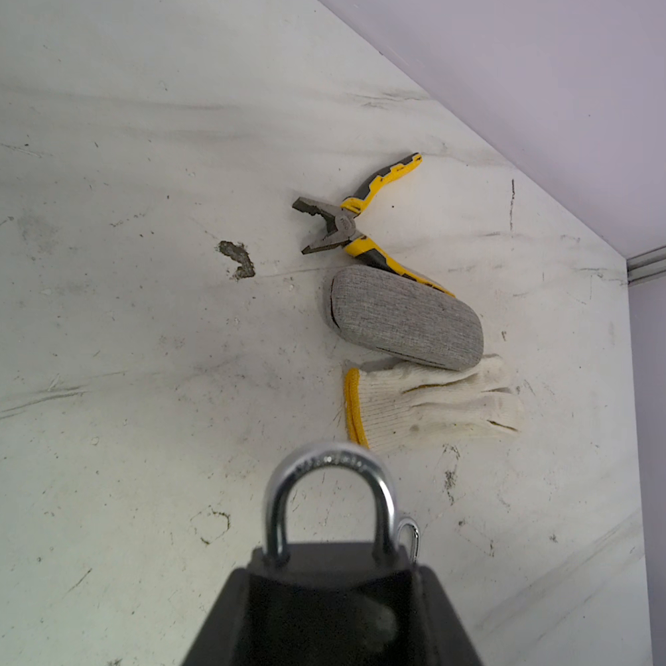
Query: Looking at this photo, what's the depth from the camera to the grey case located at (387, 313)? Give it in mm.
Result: 346
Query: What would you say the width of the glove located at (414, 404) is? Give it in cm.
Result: 6.3
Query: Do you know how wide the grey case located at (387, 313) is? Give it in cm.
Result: 6.1
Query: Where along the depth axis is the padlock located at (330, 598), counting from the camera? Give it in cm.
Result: 8.3
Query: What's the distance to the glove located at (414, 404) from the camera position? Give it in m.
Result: 0.370
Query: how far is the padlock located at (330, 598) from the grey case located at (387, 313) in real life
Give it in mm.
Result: 274
